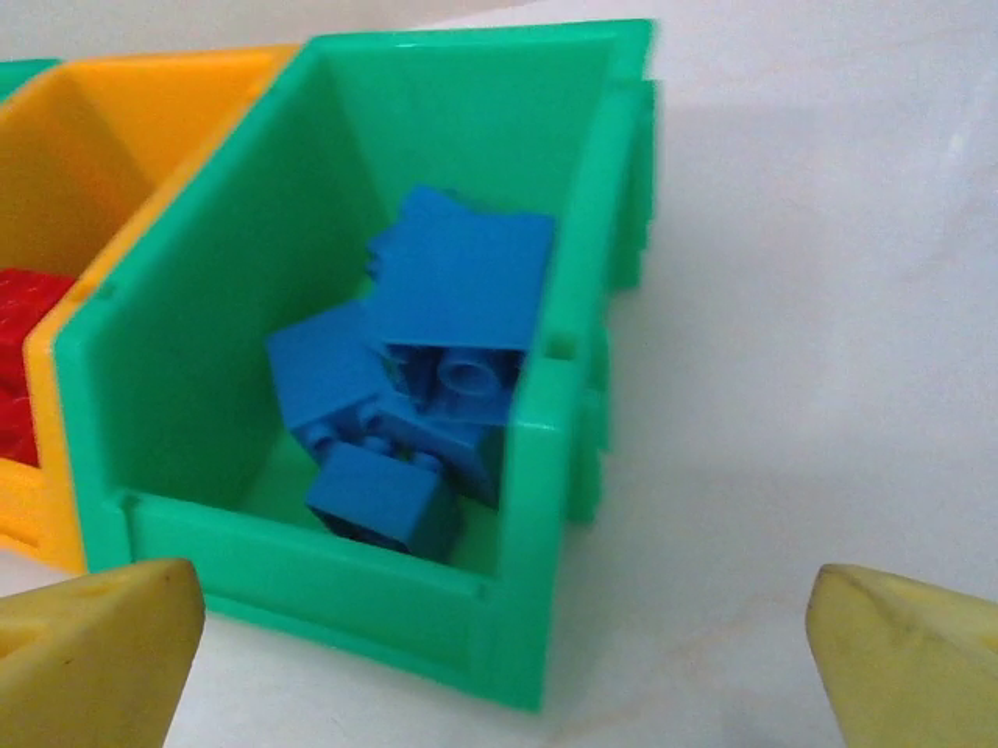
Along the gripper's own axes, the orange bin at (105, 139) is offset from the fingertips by 7 inches to the left, 2 inches up and 8 inches forward.
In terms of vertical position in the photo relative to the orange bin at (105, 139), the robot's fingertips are further down.
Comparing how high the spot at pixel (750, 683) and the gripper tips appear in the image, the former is lower.
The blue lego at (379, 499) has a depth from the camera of 6 inches.
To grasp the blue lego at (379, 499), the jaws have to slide left.
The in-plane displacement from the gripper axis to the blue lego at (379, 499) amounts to 1 inch to the left and 1 inch down.
